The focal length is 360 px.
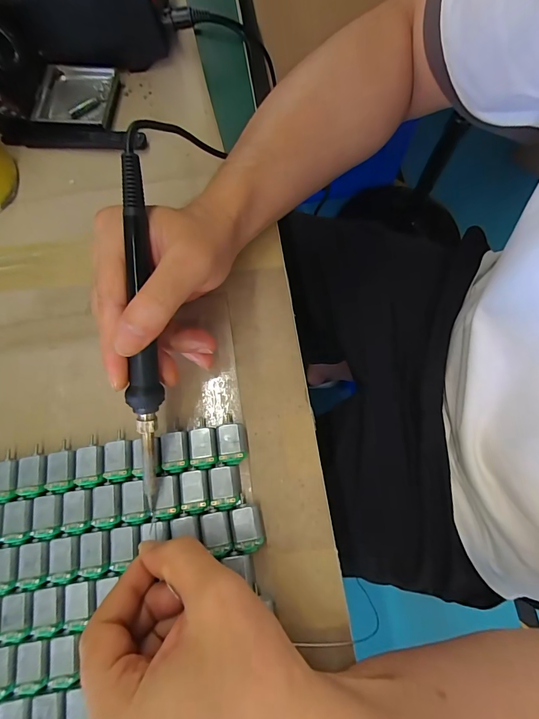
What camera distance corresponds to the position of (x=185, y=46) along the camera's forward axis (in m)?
0.341

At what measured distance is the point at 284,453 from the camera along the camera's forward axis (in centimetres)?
25.6

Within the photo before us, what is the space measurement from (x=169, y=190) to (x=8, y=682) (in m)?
0.364

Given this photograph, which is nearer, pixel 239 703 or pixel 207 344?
pixel 239 703

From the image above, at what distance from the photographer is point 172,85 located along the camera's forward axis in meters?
0.339

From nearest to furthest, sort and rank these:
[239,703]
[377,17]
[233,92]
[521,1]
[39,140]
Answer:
1. [239,703]
2. [521,1]
3. [377,17]
4. [39,140]
5. [233,92]

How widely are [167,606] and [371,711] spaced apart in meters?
0.111

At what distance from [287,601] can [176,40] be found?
0.485 meters

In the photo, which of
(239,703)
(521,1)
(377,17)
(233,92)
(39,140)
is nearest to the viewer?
(239,703)

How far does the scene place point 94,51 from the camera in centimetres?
32.5

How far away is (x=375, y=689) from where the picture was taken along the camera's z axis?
19.1 cm

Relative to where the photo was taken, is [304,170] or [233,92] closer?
[304,170]

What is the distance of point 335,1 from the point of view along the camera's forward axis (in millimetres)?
660

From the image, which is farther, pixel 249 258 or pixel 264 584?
pixel 249 258

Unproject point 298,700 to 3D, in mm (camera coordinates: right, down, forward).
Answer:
(12, 147, 158)

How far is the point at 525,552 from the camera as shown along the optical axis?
1.036 feet

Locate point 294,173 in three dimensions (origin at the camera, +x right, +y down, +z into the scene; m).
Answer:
(0.018, -0.138, 0.260)

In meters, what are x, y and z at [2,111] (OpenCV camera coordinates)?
(-0.261, -0.243, 0.338)

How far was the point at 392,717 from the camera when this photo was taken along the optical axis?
0.178 metres

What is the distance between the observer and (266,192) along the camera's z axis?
24.6 cm

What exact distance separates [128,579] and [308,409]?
150 mm

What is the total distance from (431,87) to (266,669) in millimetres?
410

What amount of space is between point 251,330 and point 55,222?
0.201m
